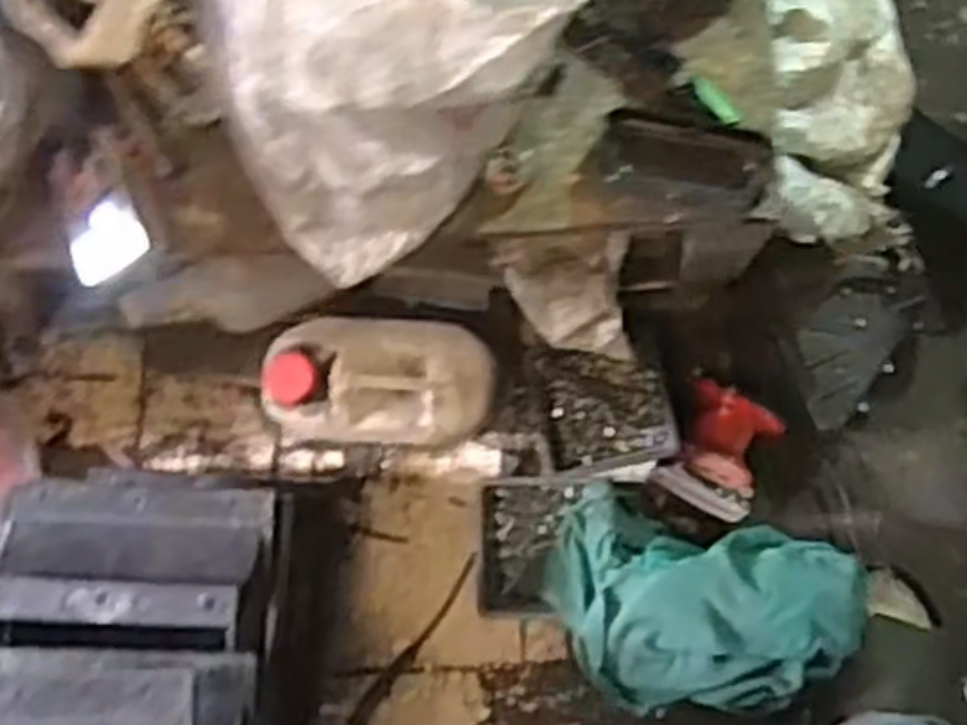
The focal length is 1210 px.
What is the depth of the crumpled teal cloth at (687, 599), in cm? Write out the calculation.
Opposite edges: (544, 564), (860, 648)
Real size ≈ 29.7 cm
Size in the image = √((860 - 544)² + (648 - 564)²) = 327 px
Distance from the camera = focal length × real size / size in the image = 1210 × 29.7 / 327 = 109.9 cm
